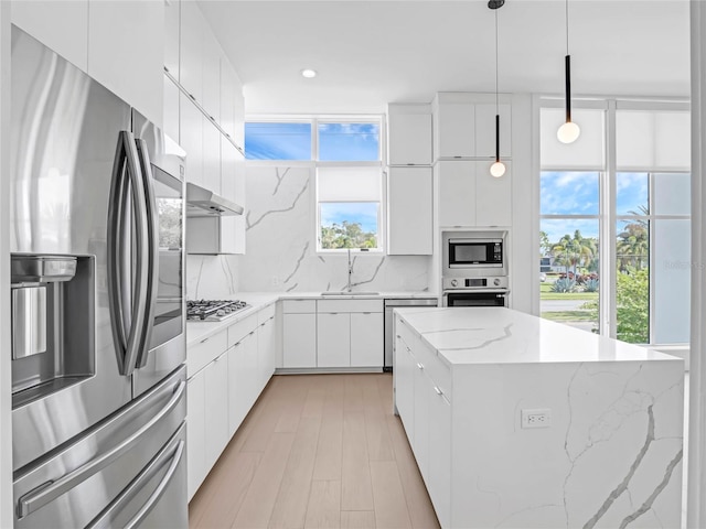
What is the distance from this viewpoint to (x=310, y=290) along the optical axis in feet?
17.7

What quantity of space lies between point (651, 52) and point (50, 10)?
15.2ft

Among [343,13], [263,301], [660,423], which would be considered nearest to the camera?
[660,423]

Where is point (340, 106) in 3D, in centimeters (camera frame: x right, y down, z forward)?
(-15, -185, 505)

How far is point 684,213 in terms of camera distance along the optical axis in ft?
16.4

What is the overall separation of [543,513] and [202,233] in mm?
3218

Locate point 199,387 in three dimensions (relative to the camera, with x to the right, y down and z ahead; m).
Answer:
(-0.77, 0.62, 2.17)

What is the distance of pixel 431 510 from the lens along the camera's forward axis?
2.15 meters

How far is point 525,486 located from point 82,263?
5.54 ft

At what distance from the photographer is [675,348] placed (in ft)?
16.3

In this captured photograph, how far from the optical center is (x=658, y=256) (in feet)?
16.6

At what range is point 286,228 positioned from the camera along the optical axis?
17.6 feet

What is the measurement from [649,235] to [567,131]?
133 inches

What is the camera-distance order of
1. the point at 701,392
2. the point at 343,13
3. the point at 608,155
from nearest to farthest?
the point at 701,392, the point at 343,13, the point at 608,155

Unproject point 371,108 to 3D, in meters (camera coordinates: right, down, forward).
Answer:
(0.22, -1.86, 5.14)

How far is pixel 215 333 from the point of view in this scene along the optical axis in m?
2.39

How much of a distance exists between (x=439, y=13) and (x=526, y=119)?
79.0 inches

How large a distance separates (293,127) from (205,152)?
241cm

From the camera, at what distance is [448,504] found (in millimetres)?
1684

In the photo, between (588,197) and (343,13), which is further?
(588,197)

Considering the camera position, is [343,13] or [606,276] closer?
[343,13]

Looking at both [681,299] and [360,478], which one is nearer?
[360,478]

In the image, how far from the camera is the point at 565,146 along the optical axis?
4.92 meters
